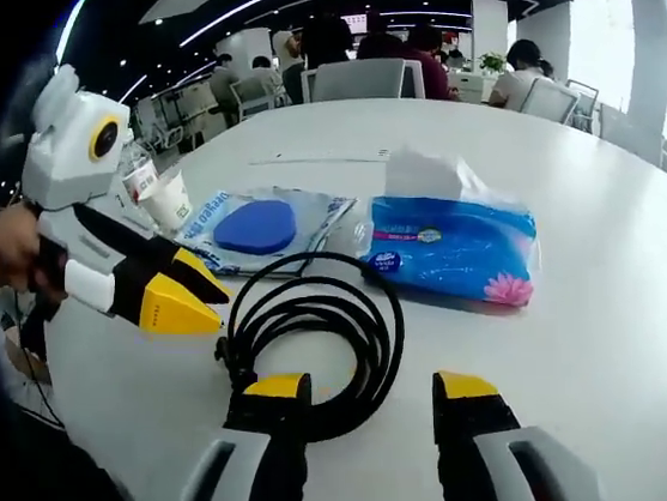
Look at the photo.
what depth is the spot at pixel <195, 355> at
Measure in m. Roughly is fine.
0.18
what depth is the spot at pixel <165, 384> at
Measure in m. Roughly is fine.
0.16
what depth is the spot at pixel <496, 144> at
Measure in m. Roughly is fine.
0.39
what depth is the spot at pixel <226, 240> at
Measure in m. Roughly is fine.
0.27
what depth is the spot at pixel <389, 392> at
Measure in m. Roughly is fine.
0.14
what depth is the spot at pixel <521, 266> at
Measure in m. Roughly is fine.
0.15
